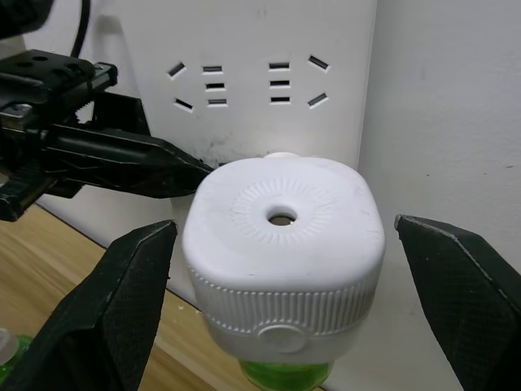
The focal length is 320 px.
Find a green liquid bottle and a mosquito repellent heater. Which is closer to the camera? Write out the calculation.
Green liquid bottle: pixel (286, 376), depth ≈ 12.0 cm
Mosquito repellent heater: pixel (284, 243), depth ≈ 8.8 cm
Compare the depths: 8.8 < 12.0
Closer: mosquito repellent heater
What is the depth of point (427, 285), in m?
0.085
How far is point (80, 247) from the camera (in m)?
0.423
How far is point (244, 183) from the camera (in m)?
0.110
